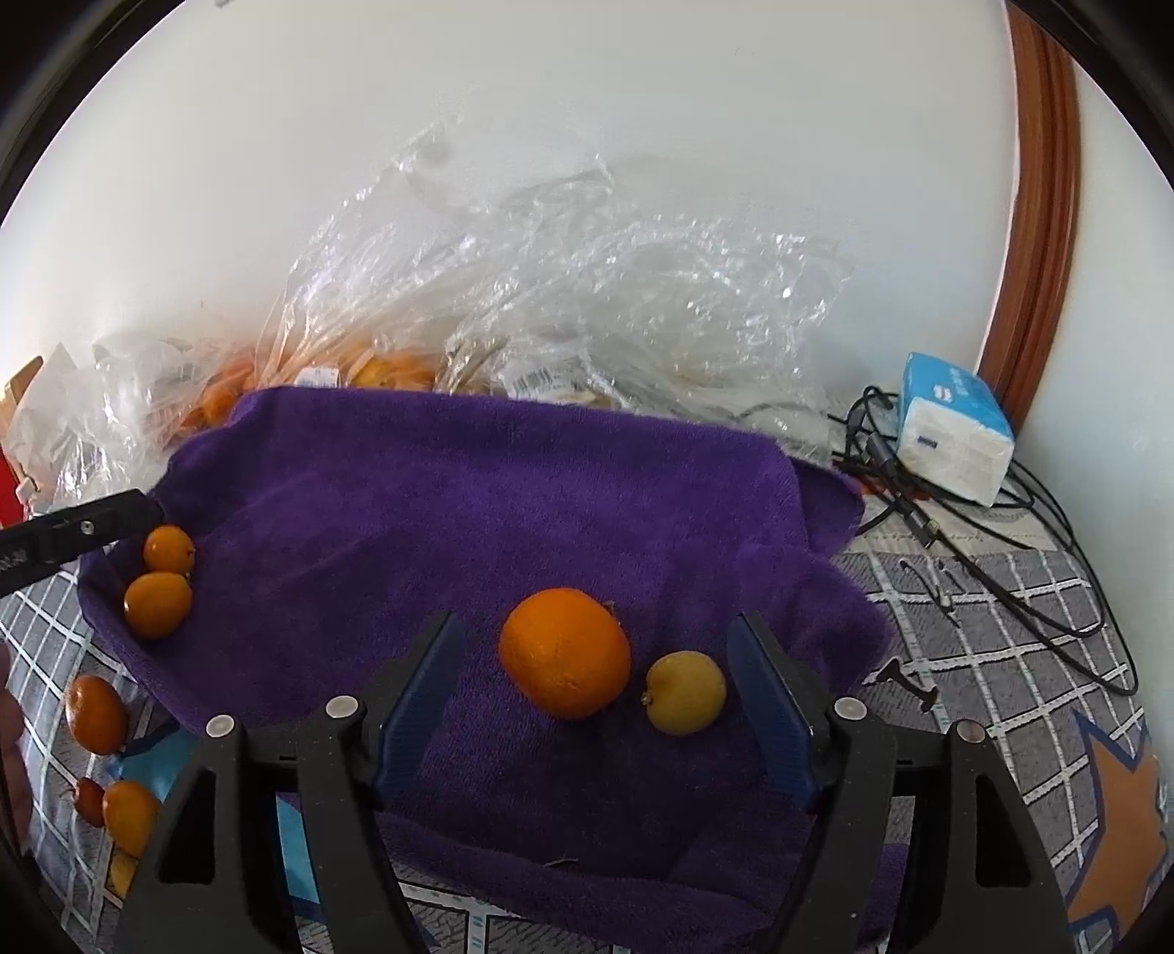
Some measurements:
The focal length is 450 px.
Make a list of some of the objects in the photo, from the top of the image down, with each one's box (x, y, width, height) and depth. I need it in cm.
- clear plastic bag: [258, 123, 589, 337]; 29.4 cm
- small orange fruit: [213, 350, 42, 32]; 30.2 cm
- small orange fruit: [351, 351, 85, 40]; 28.8 cm
- blue white box: [897, 352, 118, 154]; 23.1 cm
- small orange fruit: [200, 381, 41, 46]; 28.1 cm
- black cable: [833, 386, 305, 310]; 26.1 cm
- purple towel: [81, 389, 807, 565]; 20.3 cm
- large orange fruit: [498, 588, 133, 131]; 12.3 cm
- yellow round fruit: [641, 650, 85, 86]; 12.7 cm

